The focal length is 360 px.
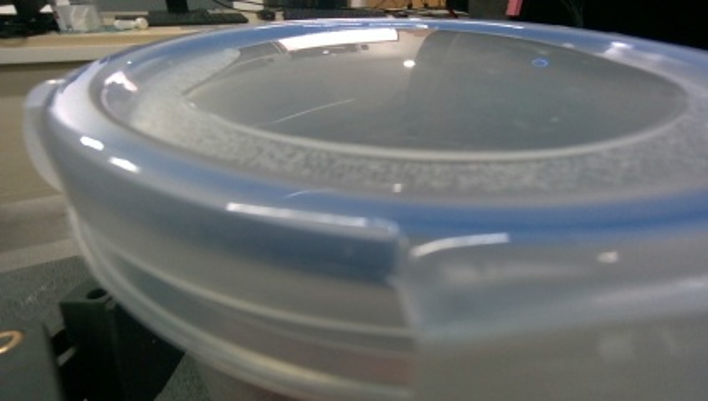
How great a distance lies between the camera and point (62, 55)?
1.009 m

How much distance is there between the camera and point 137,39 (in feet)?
3.613

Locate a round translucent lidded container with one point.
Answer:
(401, 208)
